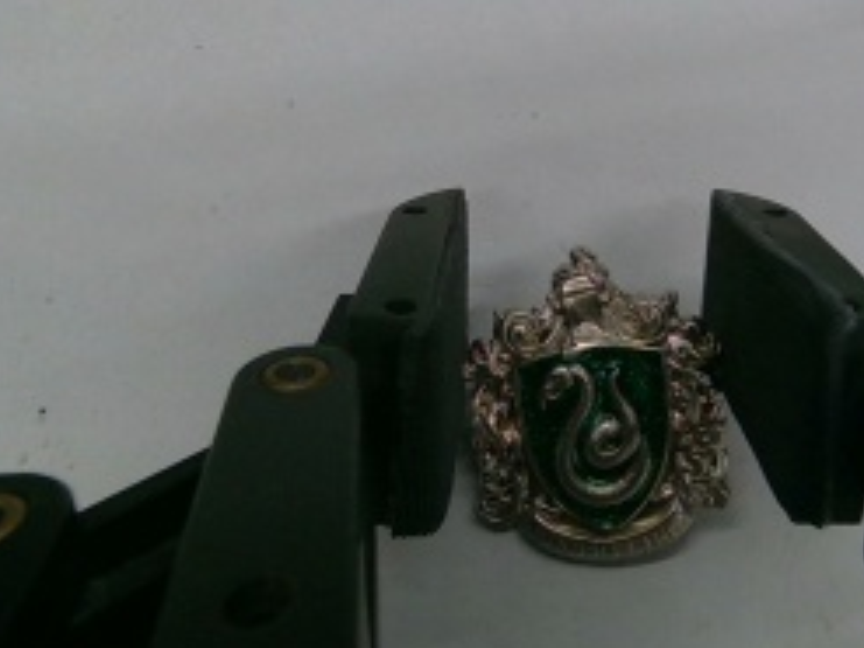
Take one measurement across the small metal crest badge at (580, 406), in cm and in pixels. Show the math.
Actual size ~ 3.0 cm
Edges: (473, 415), (717, 395)
Size in the image = sqrt((717 - 473)**2 + (415 - 395)**2) = 245 px
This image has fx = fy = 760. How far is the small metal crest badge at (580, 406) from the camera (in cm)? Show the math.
Distance = focal length * actual size / size in the image = 760 * 3.0 / 245 = 9.3 cm
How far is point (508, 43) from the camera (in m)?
0.130
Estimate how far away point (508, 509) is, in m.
0.093
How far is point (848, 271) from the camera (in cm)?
8.0
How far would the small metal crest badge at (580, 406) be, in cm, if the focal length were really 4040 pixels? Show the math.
Distance = focal length * actual size / size in the image = 4040 * 3.0 / 245 = 49.5 cm
